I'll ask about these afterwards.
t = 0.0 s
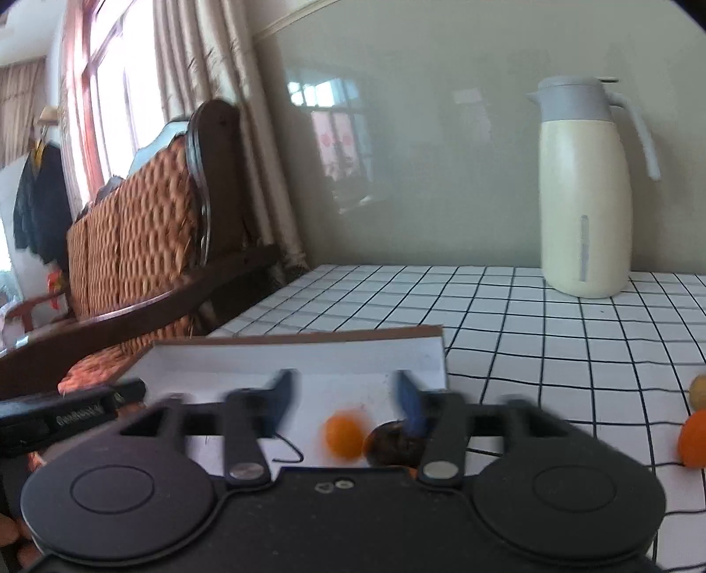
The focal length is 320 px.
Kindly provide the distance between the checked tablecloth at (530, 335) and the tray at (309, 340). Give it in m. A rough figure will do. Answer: About 0.22 m.
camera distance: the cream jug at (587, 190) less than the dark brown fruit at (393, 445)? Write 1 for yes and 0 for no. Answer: 0
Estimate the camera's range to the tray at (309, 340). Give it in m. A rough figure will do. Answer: It's 0.30 m away.
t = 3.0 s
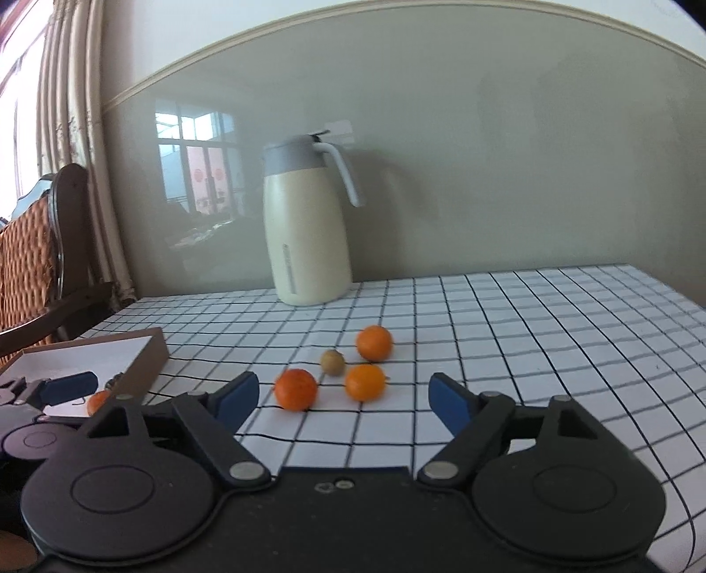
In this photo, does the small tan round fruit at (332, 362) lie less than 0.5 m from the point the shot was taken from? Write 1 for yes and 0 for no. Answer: 1
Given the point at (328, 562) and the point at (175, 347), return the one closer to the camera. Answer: The point at (328, 562) is nearer the lens.
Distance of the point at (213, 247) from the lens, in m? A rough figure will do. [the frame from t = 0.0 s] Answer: I'd estimate 0.59 m.
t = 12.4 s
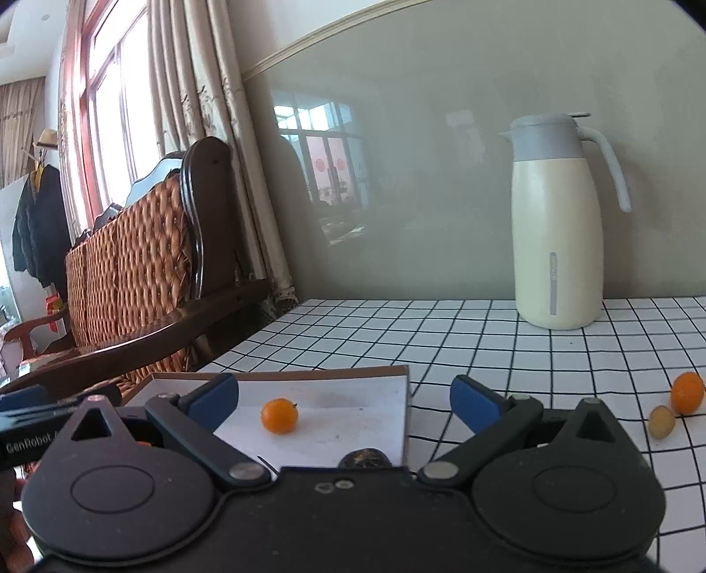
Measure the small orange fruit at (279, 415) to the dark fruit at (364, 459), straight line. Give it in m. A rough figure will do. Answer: 0.11 m or so.
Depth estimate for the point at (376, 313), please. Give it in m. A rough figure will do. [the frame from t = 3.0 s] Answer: It's roughly 0.47 m from the lens.
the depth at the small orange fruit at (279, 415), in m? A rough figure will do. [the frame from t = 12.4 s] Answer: Roughly 0.29 m.
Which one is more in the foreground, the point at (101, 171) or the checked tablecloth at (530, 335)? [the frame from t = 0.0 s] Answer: The checked tablecloth at (530, 335).
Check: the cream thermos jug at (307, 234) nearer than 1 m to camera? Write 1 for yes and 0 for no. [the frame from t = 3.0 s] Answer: 1
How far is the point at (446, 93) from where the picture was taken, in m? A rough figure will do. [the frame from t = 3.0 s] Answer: About 0.50 m.
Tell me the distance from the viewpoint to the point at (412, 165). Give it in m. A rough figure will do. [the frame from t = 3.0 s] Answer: Its depth is about 0.56 m.
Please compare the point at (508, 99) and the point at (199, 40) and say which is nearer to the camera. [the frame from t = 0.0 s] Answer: It looks like the point at (508, 99) is nearer.
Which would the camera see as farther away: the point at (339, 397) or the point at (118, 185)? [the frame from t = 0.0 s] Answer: That's the point at (118, 185).
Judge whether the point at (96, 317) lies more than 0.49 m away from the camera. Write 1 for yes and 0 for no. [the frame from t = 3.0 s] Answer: 1
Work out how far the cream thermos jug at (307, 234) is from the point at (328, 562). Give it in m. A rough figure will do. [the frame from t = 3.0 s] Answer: 0.48 m
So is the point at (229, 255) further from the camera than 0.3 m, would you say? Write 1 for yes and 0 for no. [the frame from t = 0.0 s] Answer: 1
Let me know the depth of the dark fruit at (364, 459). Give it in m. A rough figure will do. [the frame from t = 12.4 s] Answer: I'd estimate 0.22 m.
